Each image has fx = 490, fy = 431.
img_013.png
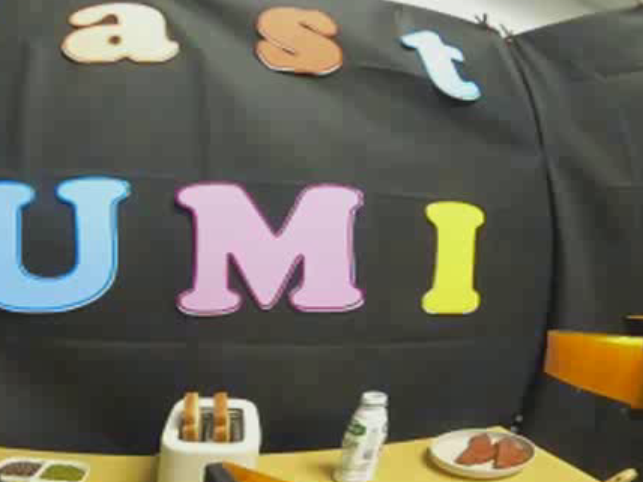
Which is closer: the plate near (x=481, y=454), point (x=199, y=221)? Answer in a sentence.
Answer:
Between the plate near (x=481, y=454) and point (x=199, y=221), the lens is nearest to the plate near (x=481, y=454).
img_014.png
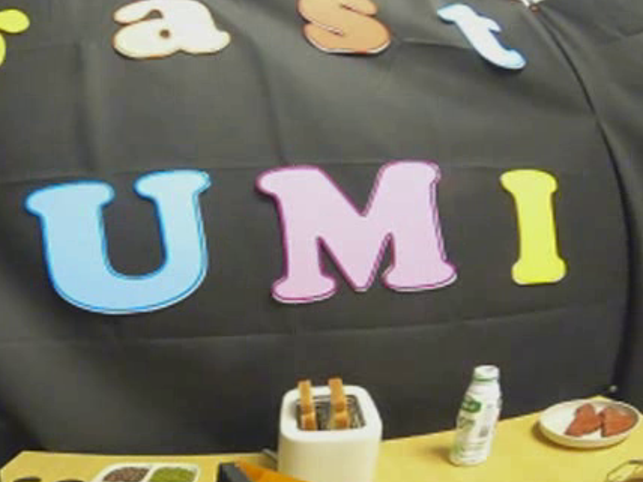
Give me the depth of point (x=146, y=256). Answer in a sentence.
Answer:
The camera depth at point (x=146, y=256) is 796 mm.
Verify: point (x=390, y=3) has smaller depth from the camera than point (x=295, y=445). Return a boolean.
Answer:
False
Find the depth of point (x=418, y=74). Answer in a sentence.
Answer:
Looking through the camera, point (x=418, y=74) is about 933 mm away.
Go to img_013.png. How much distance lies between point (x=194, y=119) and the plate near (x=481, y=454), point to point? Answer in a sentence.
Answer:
The real-world distance between point (x=194, y=119) and the plate near (x=481, y=454) is approximately 865 mm.
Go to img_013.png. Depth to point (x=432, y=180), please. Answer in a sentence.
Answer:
The camera sees point (x=432, y=180) at a depth of 979 mm.
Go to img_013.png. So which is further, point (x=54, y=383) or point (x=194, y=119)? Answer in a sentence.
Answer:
As for point (x=54, y=383) and point (x=194, y=119), the farther away is point (x=194, y=119).
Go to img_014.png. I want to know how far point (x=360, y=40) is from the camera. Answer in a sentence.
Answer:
From where the picture was taken, point (x=360, y=40) is about 944 mm away.
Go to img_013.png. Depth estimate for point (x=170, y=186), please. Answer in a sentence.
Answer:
Point (x=170, y=186) has a depth from the camera of 852 mm.
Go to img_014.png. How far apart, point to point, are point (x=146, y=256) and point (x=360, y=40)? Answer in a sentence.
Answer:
A string stretched from point (x=146, y=256) to point (x=360, y=40) would measure 675 mm.
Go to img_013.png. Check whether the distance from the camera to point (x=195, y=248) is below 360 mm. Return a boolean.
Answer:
False
